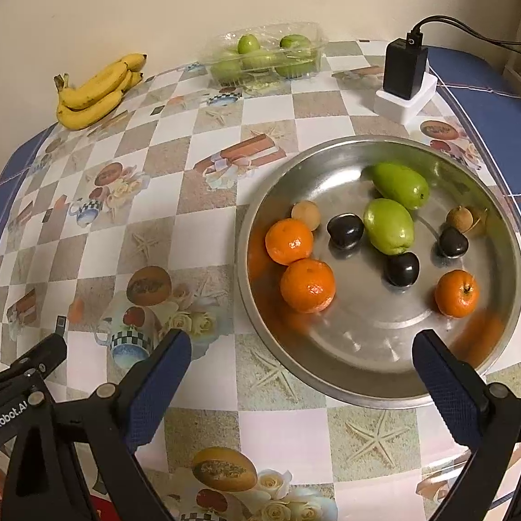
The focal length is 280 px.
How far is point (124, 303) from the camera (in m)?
0.230
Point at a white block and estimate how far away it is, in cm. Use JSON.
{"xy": [388, 106], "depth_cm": 29.3}
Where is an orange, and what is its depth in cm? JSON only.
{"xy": [307, 281], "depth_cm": 19.3}
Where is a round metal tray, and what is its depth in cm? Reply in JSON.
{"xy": [352, 350], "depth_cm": 20.0}
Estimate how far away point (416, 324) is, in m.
0.204
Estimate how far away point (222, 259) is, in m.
0.242
